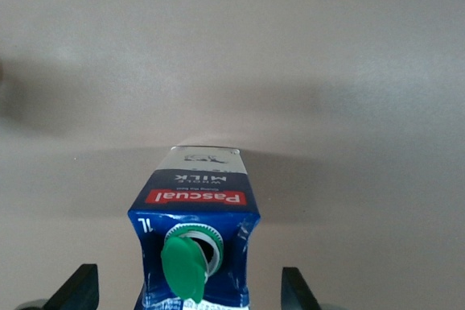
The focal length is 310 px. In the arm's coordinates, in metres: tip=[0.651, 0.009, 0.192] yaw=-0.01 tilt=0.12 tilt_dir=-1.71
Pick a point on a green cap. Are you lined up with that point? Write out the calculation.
Green cap: pixel (185, 266)
Spot straight below the gripper: (190, 284)
Offset right in the image ≈ 0.000 m
Offset up in the image ≈ 0.018 m
Image right, in the arm's axes = (cos(yaw), sin(yaw)) = (cos(-0.01), sin(-0.01)) = (1.000, -0.010)
Image up, in the arm's axes = (-sin(yaw), cos(yaw)) = (0.010, 1.000)
Move = offset right × image right + offset up × image up = 0.000 × (1.000, -0.010) + 0.018 × (0.010, 1.000) = (0.000, 0.018) m
Target = tip + move = (0.651, 0.009) + (0.000, 0.018) = (0.651, 0.027) m
Distance to move = √(0.000² + 0.018²) = 0.018 m
Lined up (within 0.02 m)? 0.018 < 0.02, so yes
